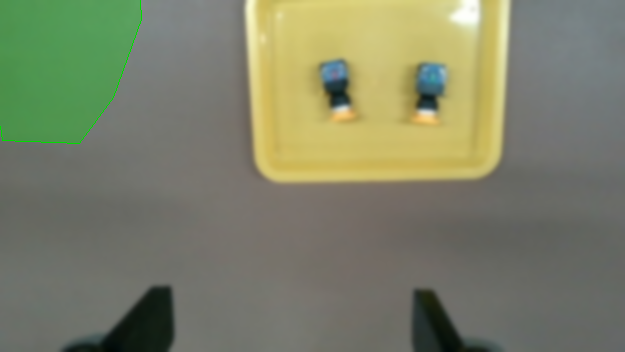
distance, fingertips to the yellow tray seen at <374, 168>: 41.0 cm
